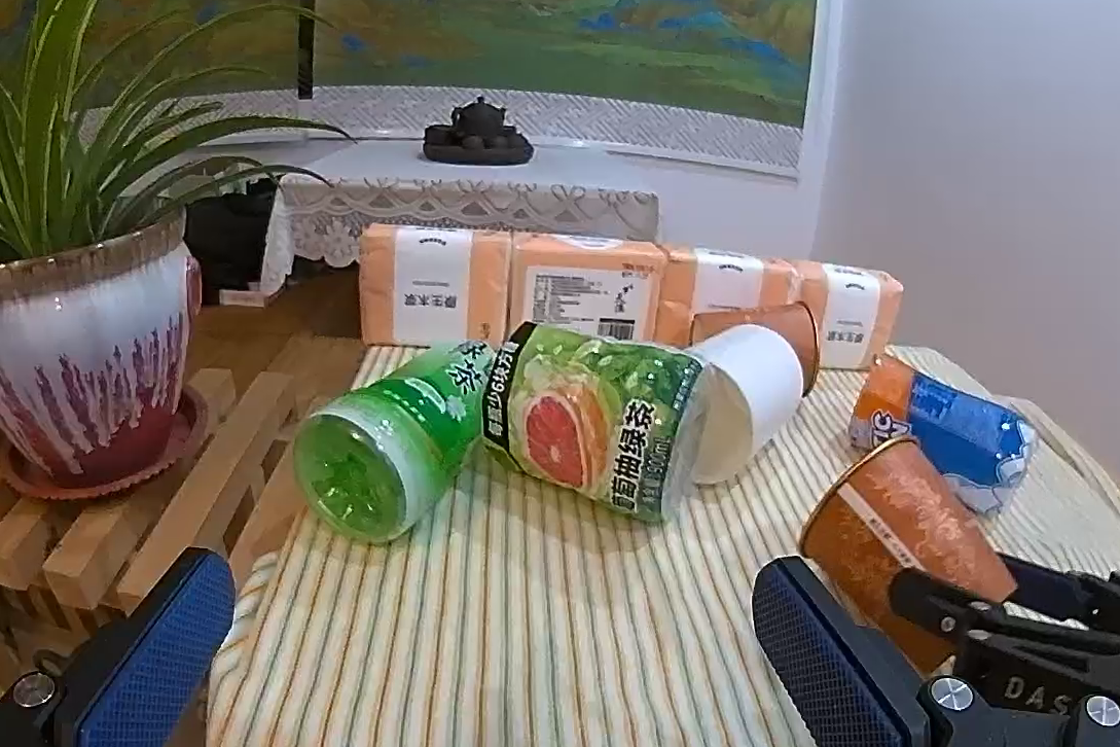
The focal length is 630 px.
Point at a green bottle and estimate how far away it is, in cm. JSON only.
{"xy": [390, 449], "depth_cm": 25.6}
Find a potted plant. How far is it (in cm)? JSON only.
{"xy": [71, 346], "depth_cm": 25.9}
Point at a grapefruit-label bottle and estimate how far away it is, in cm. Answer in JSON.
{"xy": [595, 423], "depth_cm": 28.0}
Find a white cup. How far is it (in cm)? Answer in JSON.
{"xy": [750, 387], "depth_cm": 31.3}
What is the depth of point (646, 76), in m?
1.640
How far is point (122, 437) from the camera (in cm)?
30.9
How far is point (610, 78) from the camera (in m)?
1.648
